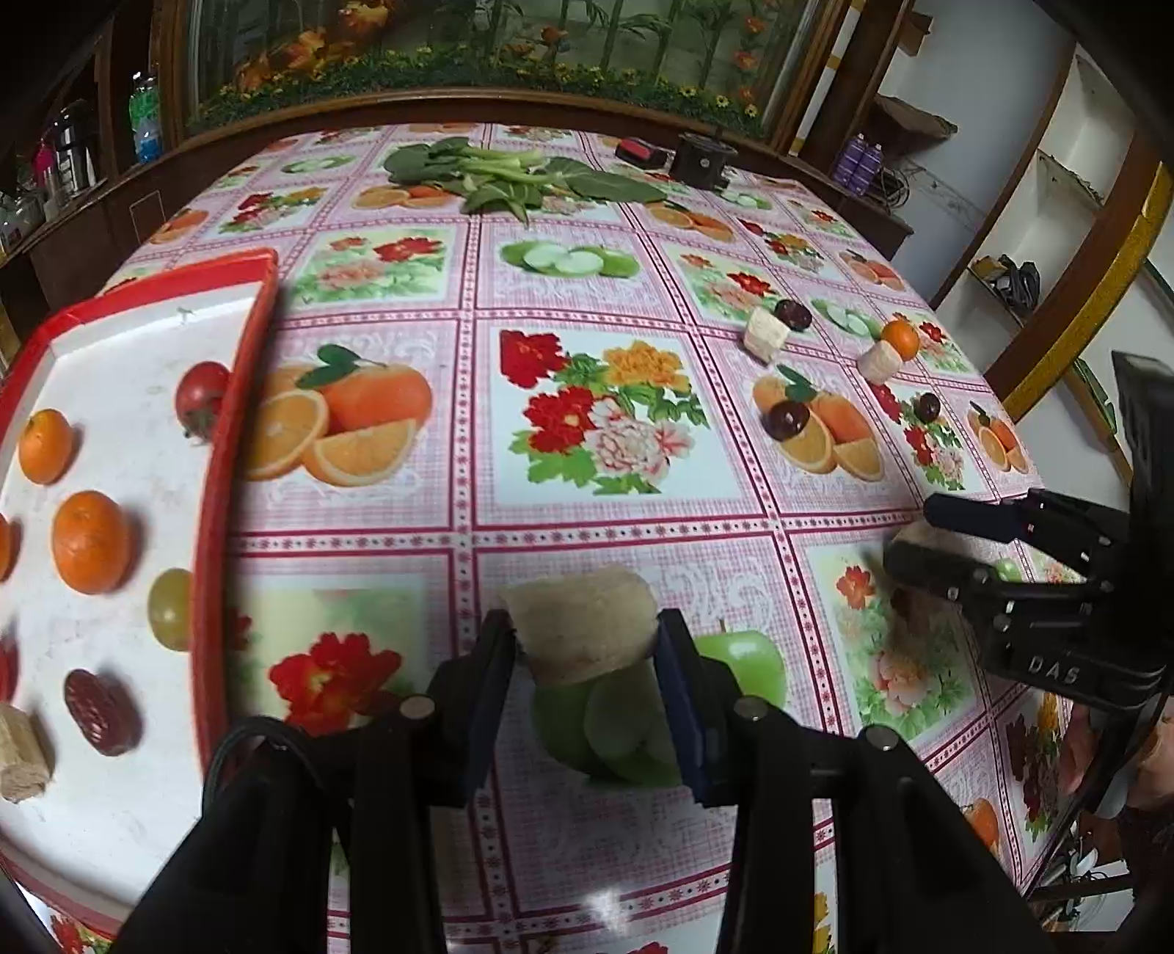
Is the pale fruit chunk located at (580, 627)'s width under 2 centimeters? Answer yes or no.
No
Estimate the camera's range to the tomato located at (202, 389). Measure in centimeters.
Maybe 12 centimeters.
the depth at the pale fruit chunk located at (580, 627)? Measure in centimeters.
Roughly 11 centimeters.
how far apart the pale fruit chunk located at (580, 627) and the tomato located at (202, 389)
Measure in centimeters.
roughly 16 centimeters
